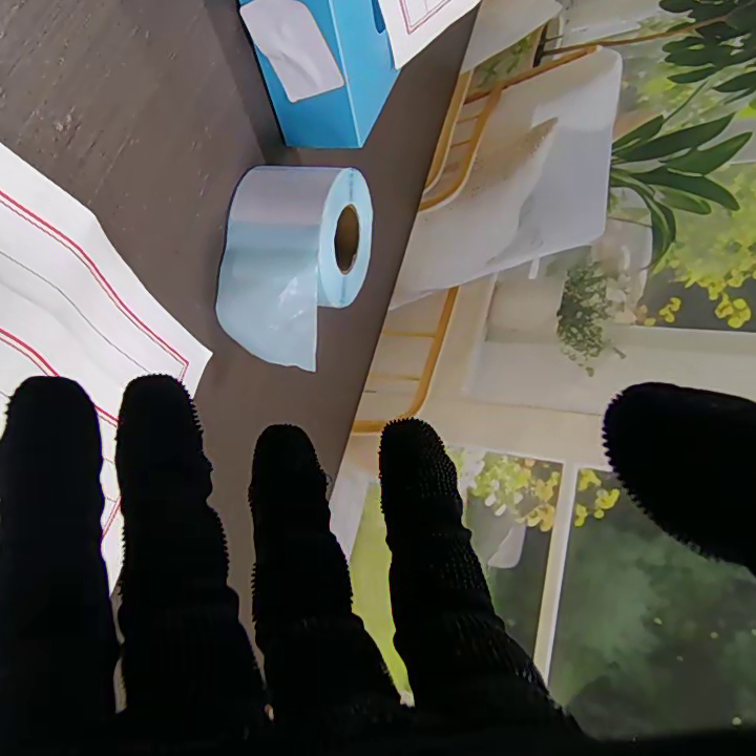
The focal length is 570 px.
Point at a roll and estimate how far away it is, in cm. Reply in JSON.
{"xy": [295, 246], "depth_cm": 33.4}
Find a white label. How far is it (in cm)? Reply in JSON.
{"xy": [295, 46], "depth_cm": 33.8}
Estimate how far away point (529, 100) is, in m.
0.67
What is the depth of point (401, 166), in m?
0.64
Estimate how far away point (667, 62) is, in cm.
60.7
